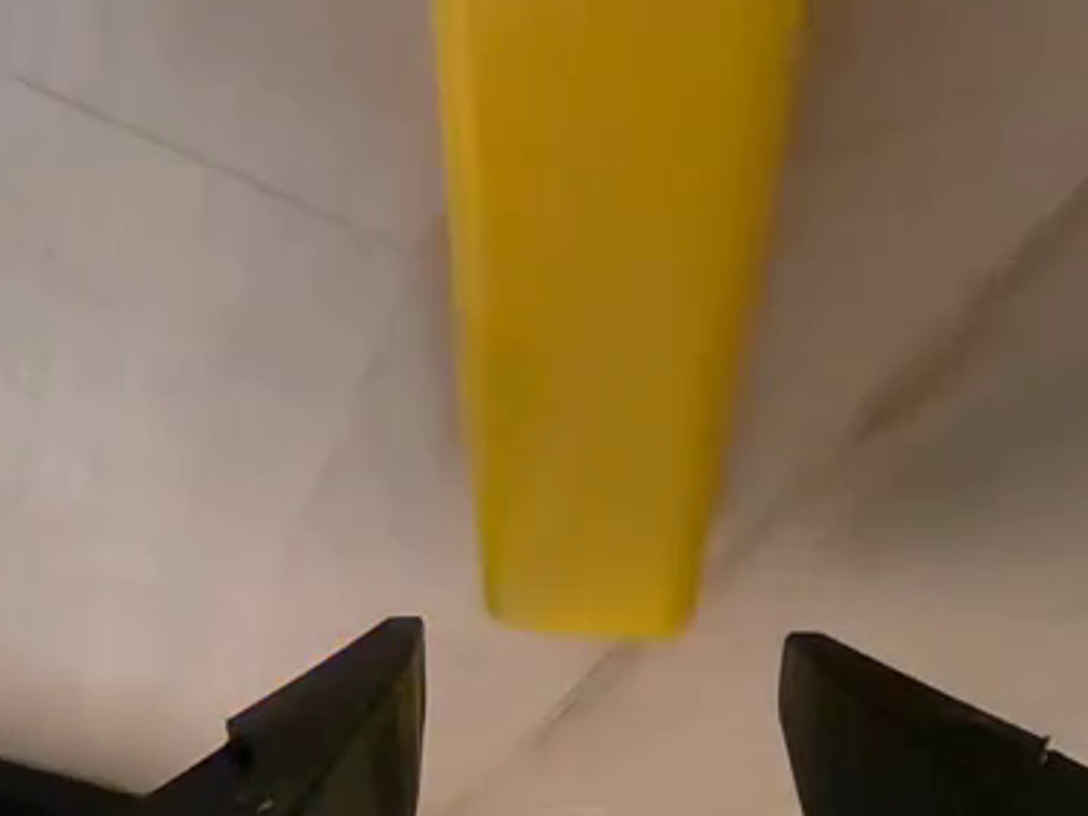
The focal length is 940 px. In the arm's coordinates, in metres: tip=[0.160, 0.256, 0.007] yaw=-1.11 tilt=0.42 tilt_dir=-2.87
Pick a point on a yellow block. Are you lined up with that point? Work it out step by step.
Yellow block: pixel (614, 82)
Where the gripper would land: (630, 651)
Offset right in the picture ~ -0.005 m
Offset up in the picture ~ 0.067 m
Picture right, in the arm's axes = (cos(yaw), sin(yaw)) = (cos(-1.11), sin(-1.11)) = (0.445, -0.896)
Picture up, in the arm's axes = (-sin(yaw), cos(yaw)) = (0.896, 0.445)
Move = offset right * picture right + offset up * picture up = -0.005 * (0.445, -0.896) + 0.067 * (0.896, 0.445) = (0.058, 0.034) m
Goal = tip + move = (0.160, 0.256) + (0.058, 0.034) = (0.218, 0.290) m
Length of the move = sqrt(0.058**2 + 0.034**2) = 0.067 m
Lined up (within 0.02 m)? 0.067 >= 0.02, so no
